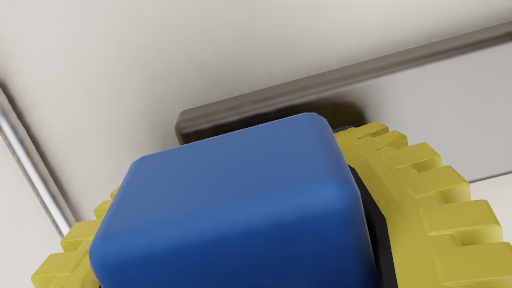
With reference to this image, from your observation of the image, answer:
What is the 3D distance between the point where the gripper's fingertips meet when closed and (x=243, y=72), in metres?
0.038

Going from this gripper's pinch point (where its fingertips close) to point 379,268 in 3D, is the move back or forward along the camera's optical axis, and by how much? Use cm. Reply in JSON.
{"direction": "back", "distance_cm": 3.6}

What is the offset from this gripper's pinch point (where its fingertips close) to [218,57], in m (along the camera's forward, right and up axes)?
(0.001, -0.012, 0.042)

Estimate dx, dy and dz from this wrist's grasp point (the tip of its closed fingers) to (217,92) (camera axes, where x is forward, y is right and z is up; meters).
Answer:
(0.005, -0.013, 0.032)

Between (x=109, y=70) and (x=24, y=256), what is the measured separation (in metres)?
0.079

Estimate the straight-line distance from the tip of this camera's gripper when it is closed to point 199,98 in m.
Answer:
0.036

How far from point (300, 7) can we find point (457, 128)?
5.8 cm

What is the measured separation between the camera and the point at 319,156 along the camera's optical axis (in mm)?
86

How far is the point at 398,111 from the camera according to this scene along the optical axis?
134mm

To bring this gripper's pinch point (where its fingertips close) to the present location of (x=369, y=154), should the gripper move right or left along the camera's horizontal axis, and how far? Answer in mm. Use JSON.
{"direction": "right", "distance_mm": 27}

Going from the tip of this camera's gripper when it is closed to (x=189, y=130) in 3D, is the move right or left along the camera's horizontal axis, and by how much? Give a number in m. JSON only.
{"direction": "left", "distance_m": 0.020}

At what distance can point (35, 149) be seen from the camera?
0.490 feet

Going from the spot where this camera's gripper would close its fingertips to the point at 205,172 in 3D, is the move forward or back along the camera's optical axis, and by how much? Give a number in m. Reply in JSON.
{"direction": "back", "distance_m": 0.046}

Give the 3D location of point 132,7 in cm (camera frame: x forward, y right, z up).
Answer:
(13.4, -3.6, 3.9)

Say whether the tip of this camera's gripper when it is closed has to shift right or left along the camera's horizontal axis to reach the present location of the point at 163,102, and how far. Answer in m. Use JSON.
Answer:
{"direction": "left", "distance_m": 0.030}

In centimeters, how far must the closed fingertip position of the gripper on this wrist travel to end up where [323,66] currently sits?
4.5

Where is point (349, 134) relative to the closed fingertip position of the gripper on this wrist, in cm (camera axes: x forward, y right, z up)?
(-1.3, 2.5, 1.9)

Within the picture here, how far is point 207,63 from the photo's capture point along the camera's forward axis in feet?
0.463

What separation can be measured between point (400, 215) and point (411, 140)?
0.052 meters

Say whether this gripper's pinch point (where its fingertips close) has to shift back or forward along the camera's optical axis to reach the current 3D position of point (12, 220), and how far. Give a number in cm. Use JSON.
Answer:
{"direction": "forward", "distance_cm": 2.2}
